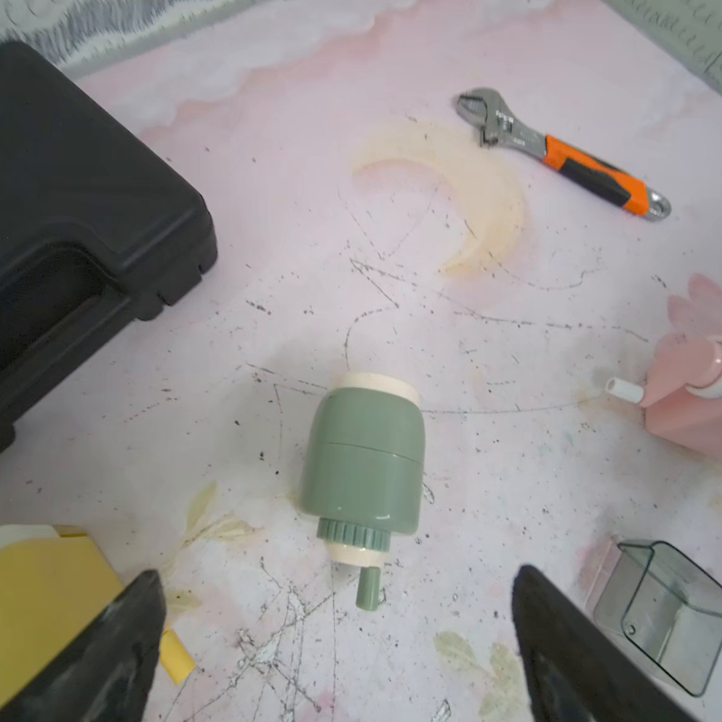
Tell me which way, left or right, the TCP should go for the pale yellow moon at [426, 144].
Answer: Right
vertical distance from gripper axis to the pale yellow moon at [426, 144] (gripper frame)? Roughly is fine. Write numbers in words.
Answer: Eighty millimetres up
After a 200 millimetres push forward along its pointing axis, is the end effector still shy of the pale yellow moon at [426, 144]? (yes/no)
Answer: Yes
